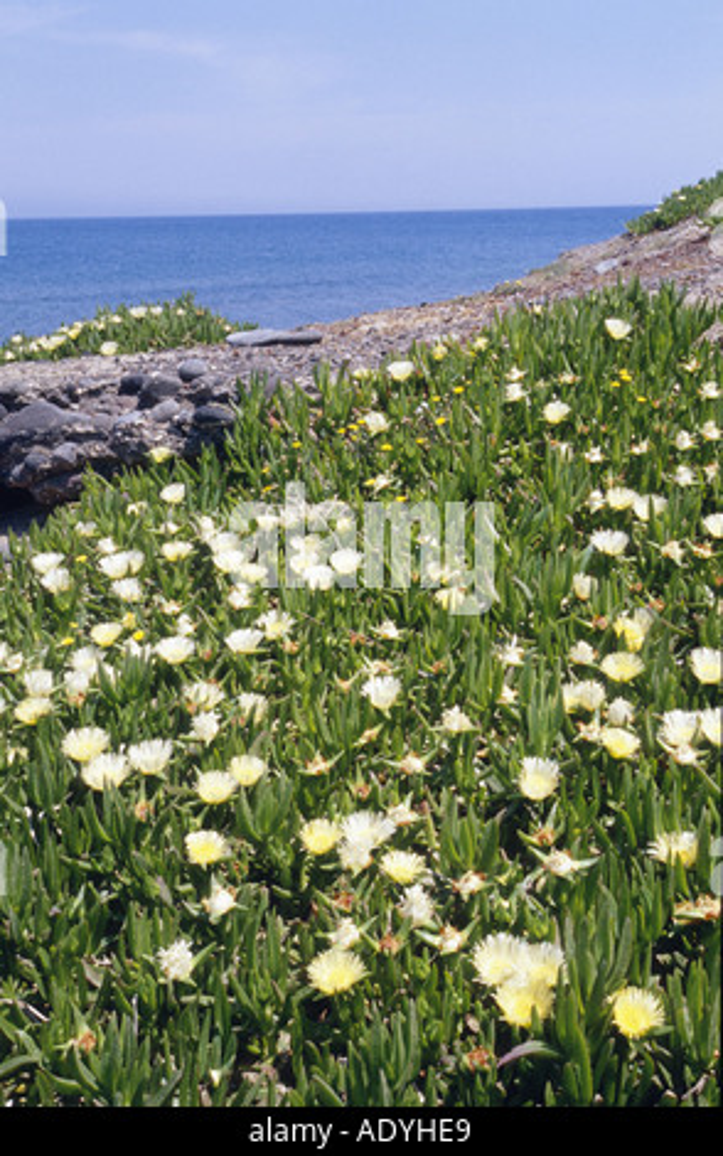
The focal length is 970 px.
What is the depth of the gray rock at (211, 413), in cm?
399.0
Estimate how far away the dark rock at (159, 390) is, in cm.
440.0
